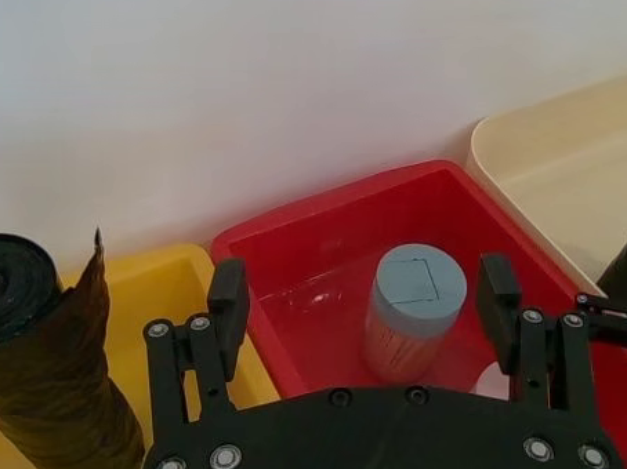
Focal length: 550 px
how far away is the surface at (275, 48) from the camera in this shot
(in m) Roughly 0.277 metres from the viewpoint.
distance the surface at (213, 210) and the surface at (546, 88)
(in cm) 27.7 centimetres or so.
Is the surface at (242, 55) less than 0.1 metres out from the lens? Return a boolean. false
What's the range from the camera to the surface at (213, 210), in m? Its depth is about 0.337 metres.
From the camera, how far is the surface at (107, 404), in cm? That's 23.8 centimetres.
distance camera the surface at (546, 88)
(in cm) Roughly 41.5 centimetres from the viewpoint.
